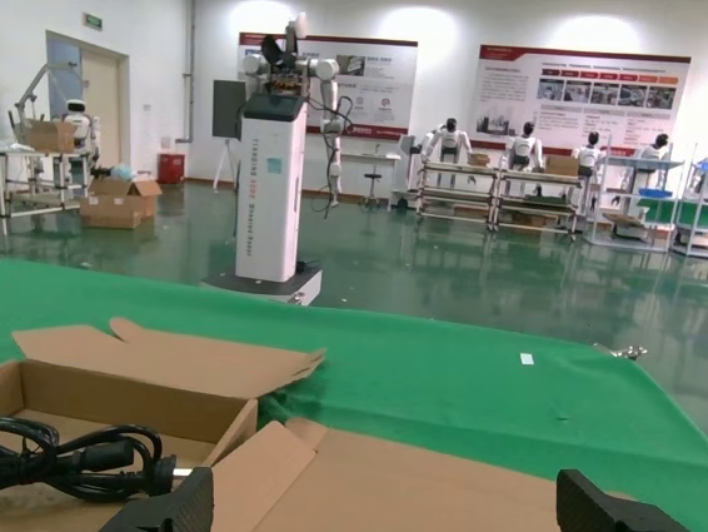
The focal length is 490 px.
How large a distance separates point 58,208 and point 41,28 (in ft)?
6.27

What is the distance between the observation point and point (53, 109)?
5.34 m

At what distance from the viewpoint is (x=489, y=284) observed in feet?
12.70

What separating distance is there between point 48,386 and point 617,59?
23.272ft

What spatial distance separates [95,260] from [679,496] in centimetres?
402.0

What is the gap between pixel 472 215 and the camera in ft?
20.65

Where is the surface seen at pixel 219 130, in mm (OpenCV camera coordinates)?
(-1869, -1873, 6812)

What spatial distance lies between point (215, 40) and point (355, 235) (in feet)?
12.67

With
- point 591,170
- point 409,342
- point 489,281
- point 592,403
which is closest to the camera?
point 592,403

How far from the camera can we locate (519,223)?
6.14m

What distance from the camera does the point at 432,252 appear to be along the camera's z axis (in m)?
4.75

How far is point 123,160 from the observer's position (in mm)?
6391

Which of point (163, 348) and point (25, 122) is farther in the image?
point (25, 122)

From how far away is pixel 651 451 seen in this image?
492mm

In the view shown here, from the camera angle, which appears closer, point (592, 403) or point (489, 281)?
point (592, 403)

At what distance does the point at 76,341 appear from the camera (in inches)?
22.16

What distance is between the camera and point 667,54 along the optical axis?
5.94m

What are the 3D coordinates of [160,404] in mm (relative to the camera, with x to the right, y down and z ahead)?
(-184, 132, 460)

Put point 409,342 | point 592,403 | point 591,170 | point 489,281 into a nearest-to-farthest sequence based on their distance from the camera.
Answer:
point 592,403 < point 409,342 < point 489,281 < point 591,170

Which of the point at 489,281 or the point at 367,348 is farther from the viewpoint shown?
the point at 489,281

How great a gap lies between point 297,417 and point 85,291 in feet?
1.74

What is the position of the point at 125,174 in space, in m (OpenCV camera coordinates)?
(-2.371, -0.947, 5.056)

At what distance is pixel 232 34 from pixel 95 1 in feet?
5.69
